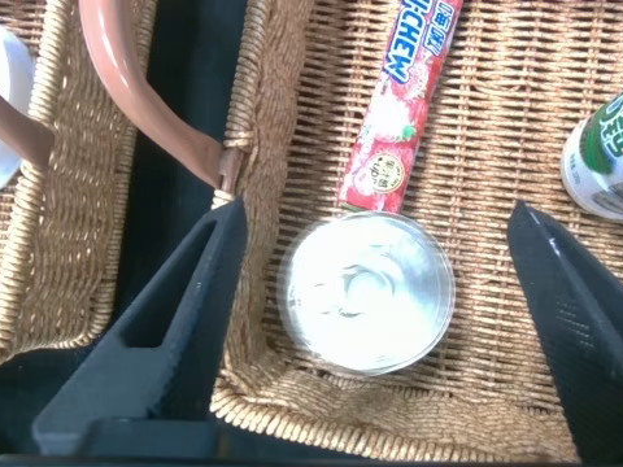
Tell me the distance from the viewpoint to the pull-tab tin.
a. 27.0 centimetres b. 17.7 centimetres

b. 17.7 centimetres

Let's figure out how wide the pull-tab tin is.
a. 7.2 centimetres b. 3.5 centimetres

a. 7.2 centimetres

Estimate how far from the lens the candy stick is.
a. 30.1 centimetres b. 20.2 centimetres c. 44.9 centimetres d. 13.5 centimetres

b. 20.2 centimetres

